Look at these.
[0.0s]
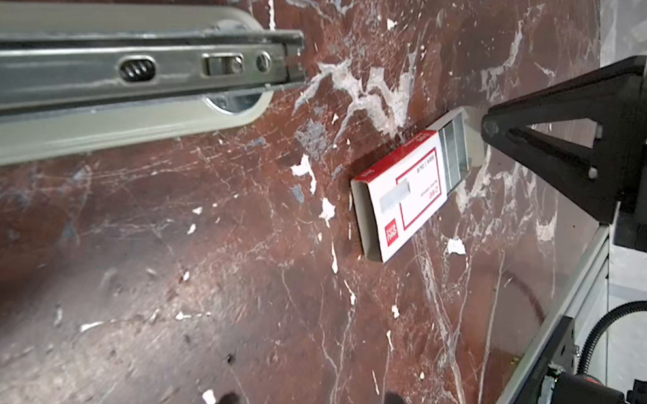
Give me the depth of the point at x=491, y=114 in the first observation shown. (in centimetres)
Approximately 25.8 centimeters.

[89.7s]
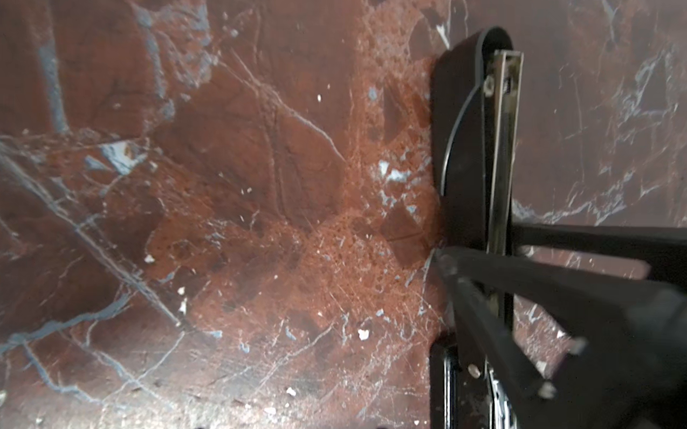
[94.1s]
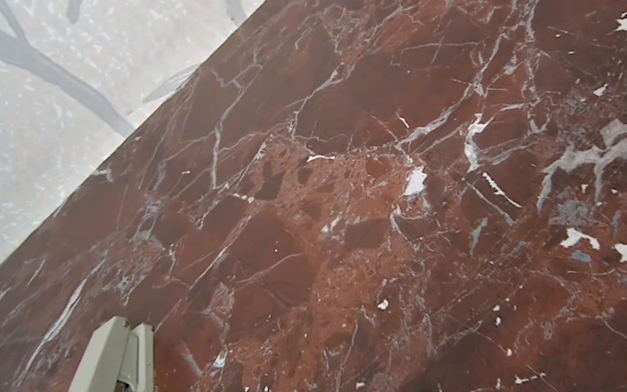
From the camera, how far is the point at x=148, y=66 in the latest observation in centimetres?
Approximately 58.5 centimeters.

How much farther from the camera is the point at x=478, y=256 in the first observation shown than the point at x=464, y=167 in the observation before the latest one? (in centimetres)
14.4 centimeters.

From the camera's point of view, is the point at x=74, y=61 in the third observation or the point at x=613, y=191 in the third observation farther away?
The point at x=74, y=61 in the third observation.

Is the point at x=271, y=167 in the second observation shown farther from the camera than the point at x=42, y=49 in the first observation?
Yes.

